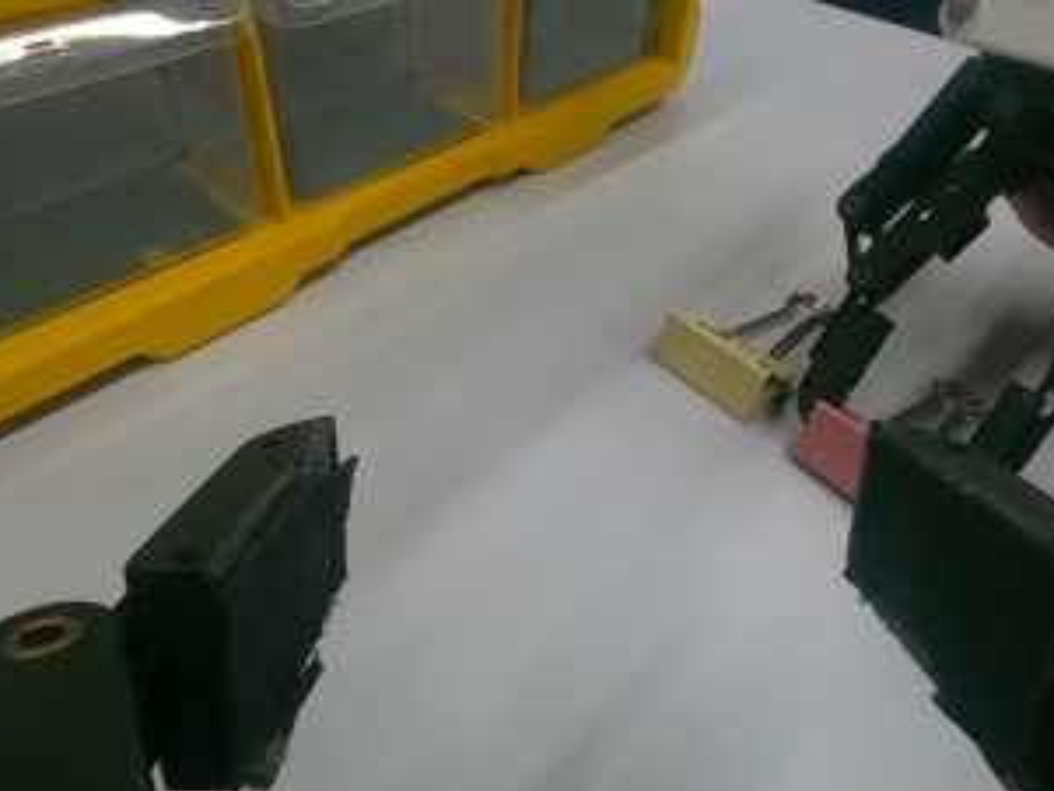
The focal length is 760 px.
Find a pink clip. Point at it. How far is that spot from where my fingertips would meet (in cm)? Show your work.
Where the fingertips would meet: pixel (597, 471), depth ≈ 11.4 cm
Pink clip: pixel (831, 432), depth ≈ 23.6 cm
Ahead = object depth - fingertip depth = 23.6 - 11.4 = 12.2 cm
Right of the fingertips ≈ 8.3 cm
Down from the fingertips ≈ -0.4 cm
Straight-line distance = √(ahead² + right² + down²) = √(12.2² + 8.3² + (-0.4)²) = 14.8 cm
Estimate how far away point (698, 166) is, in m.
0.380
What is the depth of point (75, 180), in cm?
21.9
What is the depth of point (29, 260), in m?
0.223
